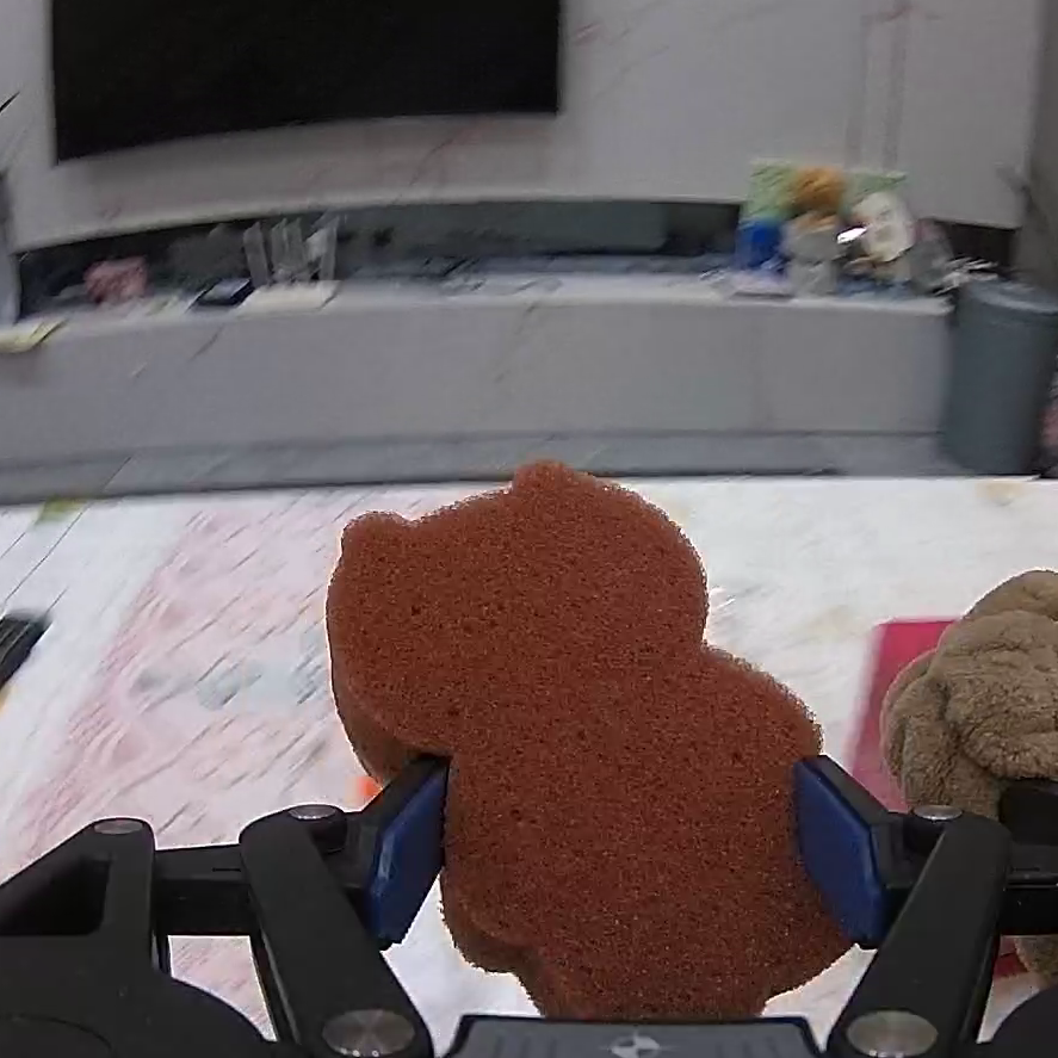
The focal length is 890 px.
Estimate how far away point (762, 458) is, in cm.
182.8
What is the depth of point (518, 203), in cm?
186.4
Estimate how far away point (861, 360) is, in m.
1.844
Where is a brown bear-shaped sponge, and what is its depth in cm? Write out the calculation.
Location: (521, 633)
Edge pixels: (447, 824), (748, 666)
Span in pixels = √((748 − 447)² + (824 − 666)²) = 340 px
Physical span ≈ 5.2 cm
Depth = focal length × physical span / span in pixels = 890 × 5.2 / 340 = 13.6 cm
